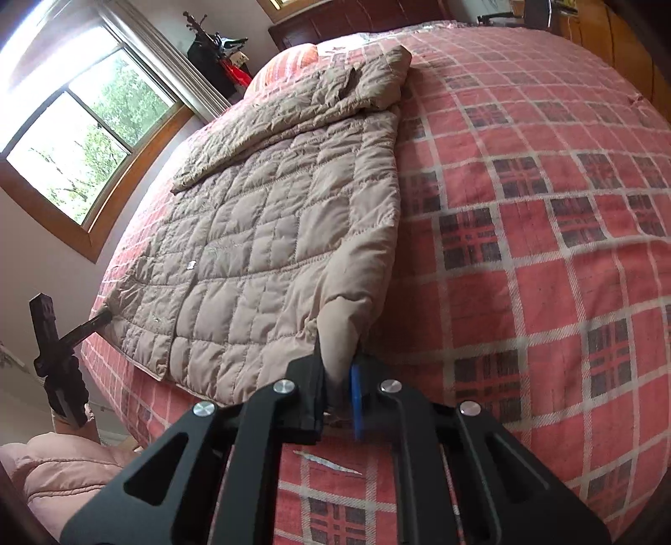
Query: Next: pixel (325, 450) or pixel (318, 111), which is closer to the camera? Answer in a sentence.
Result: Looking at pixel (325, 450) and pixel (318, 111), what sits nearer the lens is pixel (325, 450).
Query: Estimate the camera's range to pixel (183, 341). (in m) Tell me briefly.
Result: The scene depth at pixel (183, 341) is 0.203 metres.
Query: Does the gap between the lens and pixel (368, 448) exceed 0.3 metres? Answer yes or no.
Result: No
